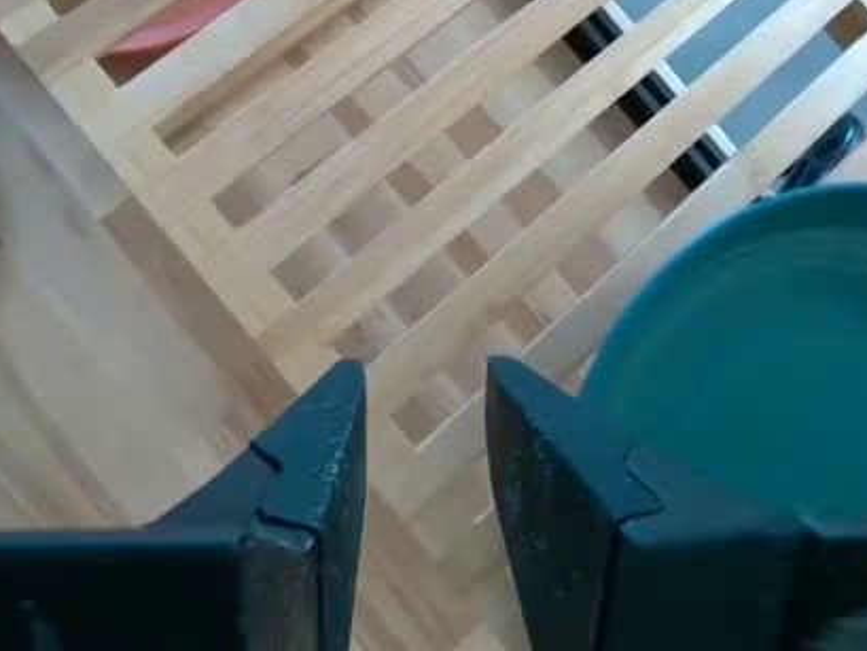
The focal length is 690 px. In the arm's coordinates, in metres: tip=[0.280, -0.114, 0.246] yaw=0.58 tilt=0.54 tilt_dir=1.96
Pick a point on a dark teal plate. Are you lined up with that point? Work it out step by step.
Dark teal plate: pixel (810, 365)
Going straight down, the gripper lands at: (366, 389)
Offset right in the image: about 0.126 m
Offset up in the image: about 0.007 m
Image right, in the arm's axes = (cos(yaw), sin(yaw)) = (cos(0.58), sin(0.58)) = (0.836, 0.548)
Image up, in the arm's axes = (-sin(yaw), cos(yaw)) = (-0.548, 0.836)
Move = offset right * image right + offset up * image up = 0.126 * (0.836, 0.548) + 0.007 * (-0.548, 0.836) = (0.101, 0.075) m
New position = tip + move = (0.280, -0.114) + (0.101, 0.075) = (0.381, -0.039) m
Length of the move = sqrt(0.101^2 + 0.075^2) = 0.126 m
Lined up (within 0.02 m)? 0.126 >= 0.02, so no
